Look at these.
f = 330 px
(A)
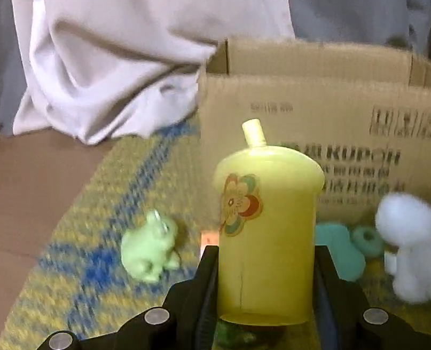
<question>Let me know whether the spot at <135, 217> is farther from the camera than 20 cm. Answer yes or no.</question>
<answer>yes</answer>
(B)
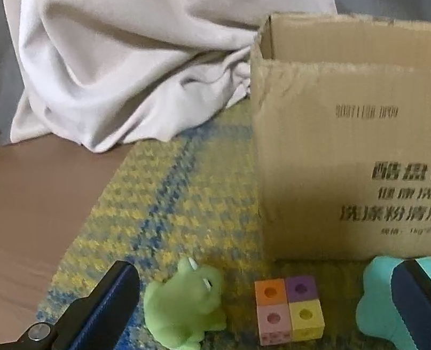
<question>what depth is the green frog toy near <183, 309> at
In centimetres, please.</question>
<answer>about 18.7 cm</answer>
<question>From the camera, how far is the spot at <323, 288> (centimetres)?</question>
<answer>about 21.3 cm</answer>
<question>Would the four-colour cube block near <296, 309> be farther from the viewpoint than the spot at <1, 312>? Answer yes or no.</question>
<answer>no</answer>
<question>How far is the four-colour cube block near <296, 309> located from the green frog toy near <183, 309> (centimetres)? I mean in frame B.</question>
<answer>about 6.9 cm</answer>
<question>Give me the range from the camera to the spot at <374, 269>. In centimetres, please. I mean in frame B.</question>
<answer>about 19.2 cm</answer>
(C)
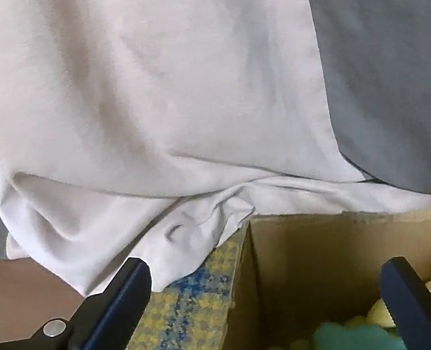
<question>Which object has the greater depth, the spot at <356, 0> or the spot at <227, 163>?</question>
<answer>the spot at <227, 163></answer>
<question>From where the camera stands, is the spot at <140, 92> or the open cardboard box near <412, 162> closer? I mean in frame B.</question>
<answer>the open cardboard box near <412, 162></answer>
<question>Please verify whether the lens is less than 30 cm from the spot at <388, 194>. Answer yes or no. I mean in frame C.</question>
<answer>no</answer>
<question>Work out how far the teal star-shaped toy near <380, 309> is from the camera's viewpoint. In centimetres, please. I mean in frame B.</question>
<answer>about 16.9 cm</answer>
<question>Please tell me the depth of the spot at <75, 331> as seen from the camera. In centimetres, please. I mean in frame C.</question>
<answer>about 7.6 cm</answer>
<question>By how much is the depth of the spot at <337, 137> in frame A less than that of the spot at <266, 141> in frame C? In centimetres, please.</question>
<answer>9.7 cm</answer>
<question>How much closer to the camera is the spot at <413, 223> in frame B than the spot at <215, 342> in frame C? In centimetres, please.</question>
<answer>13.1 cm</answer>
